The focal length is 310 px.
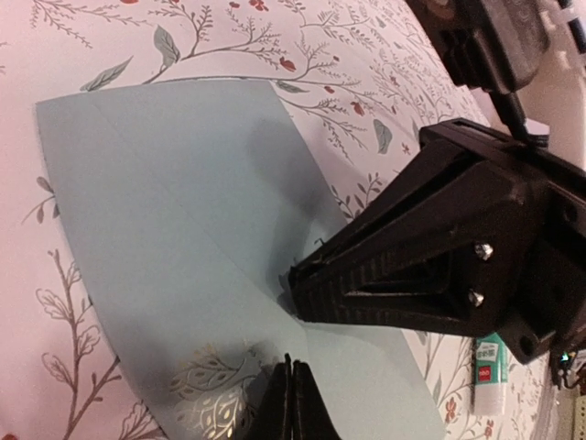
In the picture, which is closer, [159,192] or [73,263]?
[73,263]

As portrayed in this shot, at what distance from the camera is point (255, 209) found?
118mm

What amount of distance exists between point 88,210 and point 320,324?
0.091 meters

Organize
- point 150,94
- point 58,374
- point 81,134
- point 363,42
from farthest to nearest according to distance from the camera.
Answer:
point 363,42
point 150,94
point 81,134
point 58,374

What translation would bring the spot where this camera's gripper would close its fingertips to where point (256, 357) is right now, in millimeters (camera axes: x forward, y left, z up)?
(2, 11, 5)

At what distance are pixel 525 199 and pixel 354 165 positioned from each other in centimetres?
10.3

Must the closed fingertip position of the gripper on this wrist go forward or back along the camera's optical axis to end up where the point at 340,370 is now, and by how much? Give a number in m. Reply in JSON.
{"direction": "forward", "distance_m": 0.018}

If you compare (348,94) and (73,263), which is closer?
(73,263)

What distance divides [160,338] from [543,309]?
0.124 m

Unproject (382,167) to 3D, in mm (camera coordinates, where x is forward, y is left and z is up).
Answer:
(184, -56, 30)

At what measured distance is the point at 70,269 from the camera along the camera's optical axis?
0.073 metres

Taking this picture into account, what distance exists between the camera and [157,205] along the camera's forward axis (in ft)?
0.315

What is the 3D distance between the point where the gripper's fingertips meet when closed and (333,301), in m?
0.028

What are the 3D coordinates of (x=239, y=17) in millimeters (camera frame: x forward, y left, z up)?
(161, 31, 119)

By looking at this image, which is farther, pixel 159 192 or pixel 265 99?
pixel 265 99

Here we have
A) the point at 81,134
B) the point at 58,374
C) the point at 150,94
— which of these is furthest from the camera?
the point at 150,94

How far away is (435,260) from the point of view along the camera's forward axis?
0.374ft

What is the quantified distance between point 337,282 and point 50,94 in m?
0.120

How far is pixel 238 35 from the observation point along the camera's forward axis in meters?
0.153

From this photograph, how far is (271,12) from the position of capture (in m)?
0.184

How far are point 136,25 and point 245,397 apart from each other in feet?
0.526

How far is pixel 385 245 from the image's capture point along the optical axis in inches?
3.48

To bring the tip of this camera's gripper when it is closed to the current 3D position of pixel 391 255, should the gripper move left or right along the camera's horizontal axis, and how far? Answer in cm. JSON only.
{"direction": "right", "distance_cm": 2.9}

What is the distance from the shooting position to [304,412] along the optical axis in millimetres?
65

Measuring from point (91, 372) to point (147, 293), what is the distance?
29 millimetres

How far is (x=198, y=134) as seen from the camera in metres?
0.115

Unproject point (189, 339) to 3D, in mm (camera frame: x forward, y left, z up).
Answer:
(86, 31, -37)
